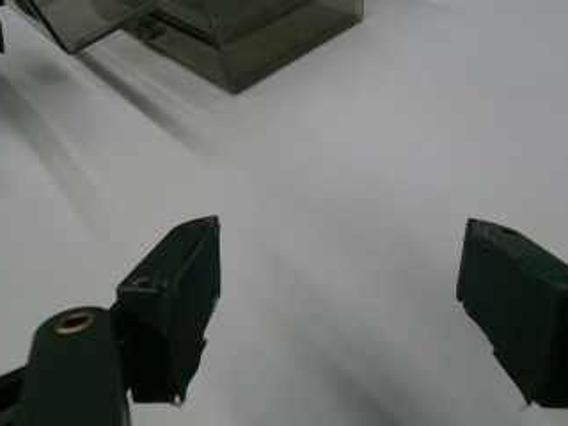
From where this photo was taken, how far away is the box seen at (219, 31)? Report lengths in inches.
9 inches.
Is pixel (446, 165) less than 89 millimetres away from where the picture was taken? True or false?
False.
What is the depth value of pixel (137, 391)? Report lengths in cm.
7 centimetres.
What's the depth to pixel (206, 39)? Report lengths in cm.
24 centimetres.
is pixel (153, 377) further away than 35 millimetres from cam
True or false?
True.
